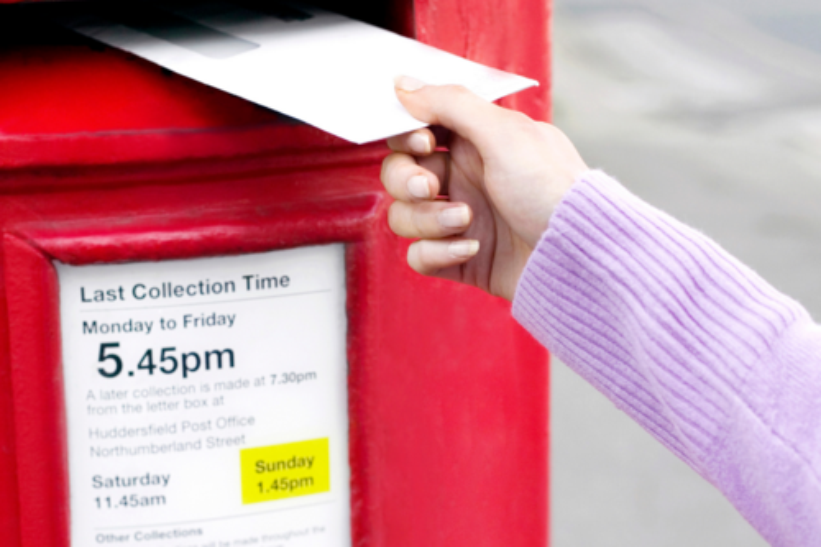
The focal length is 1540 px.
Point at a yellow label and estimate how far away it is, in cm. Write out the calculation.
Location: (284, 470)
Edges: (243, 478), (329, 462)
Size in the image = sqrt((329 - 243)**2 + (478 - 462)**2) = 87 px
Real size ~ 4.7 cm
Depth = focal length * real size / size in the image = 1540 * 4.7 / 87 = 83.2 cm
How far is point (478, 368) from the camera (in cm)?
86.6
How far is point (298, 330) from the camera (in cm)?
81.1
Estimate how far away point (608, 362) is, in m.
0.763
